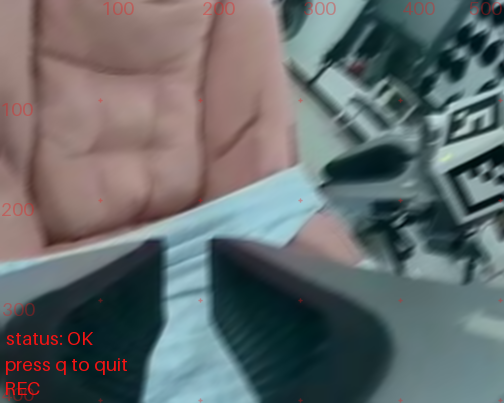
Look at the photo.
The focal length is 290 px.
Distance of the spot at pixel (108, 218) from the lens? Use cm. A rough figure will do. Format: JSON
{"estimate_cm": 50}
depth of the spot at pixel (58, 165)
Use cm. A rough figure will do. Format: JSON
{"estimate_cm": 38}
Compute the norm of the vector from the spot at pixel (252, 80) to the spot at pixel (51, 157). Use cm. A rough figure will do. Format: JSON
{"estimate_cm": 40}
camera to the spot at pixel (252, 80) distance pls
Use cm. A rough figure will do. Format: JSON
{"estimate_cm": 55}
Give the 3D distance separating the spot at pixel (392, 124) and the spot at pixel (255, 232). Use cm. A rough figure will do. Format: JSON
{"estimate_cm": 242}
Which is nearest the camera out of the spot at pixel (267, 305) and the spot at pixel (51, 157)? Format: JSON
{"estimate": "spot at pixel (267, 305)"}
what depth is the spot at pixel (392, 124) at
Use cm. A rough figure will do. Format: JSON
{"estimate_cm": 246}
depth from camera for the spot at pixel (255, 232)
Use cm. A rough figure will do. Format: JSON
{"estimate_cm": 48}
